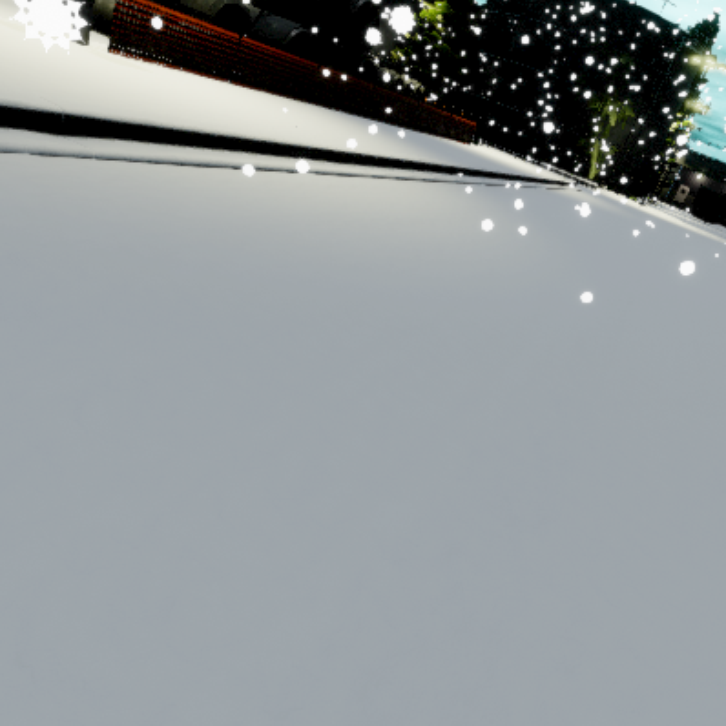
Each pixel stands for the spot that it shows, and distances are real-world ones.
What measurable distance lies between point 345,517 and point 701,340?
6.27 meters

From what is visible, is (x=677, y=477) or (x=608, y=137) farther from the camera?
(x=608, y=137)

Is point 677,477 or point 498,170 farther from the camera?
point 498,170

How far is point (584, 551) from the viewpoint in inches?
92.7

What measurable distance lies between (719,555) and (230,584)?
2226 mm

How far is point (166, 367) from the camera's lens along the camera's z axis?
270 cm

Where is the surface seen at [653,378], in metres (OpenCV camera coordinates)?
(2.50, 0.13, 4.70)

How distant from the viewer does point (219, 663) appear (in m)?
1.56

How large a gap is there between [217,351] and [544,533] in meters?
1.72

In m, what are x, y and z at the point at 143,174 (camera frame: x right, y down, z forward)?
(-1.84, -1.63, 5.25)

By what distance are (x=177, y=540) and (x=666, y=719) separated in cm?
158

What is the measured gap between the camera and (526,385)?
12.1 feet

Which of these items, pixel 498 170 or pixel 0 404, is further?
pixel 498 170

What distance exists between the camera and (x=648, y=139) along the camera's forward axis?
43.1m

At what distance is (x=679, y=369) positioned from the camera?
5187 millimetres

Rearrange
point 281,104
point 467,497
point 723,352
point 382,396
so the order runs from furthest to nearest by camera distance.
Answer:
point 281,104
point 723,352
point 382,396
point 467,497

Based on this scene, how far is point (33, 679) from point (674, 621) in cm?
204

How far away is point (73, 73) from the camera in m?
7.09

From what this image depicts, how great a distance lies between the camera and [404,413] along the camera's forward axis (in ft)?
9.62

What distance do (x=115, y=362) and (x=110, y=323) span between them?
367 millimetres

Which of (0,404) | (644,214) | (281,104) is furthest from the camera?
(644,214)

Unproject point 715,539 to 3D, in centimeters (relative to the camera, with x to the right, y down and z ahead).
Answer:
(175, 87, 270)

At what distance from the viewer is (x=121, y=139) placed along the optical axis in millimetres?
5810
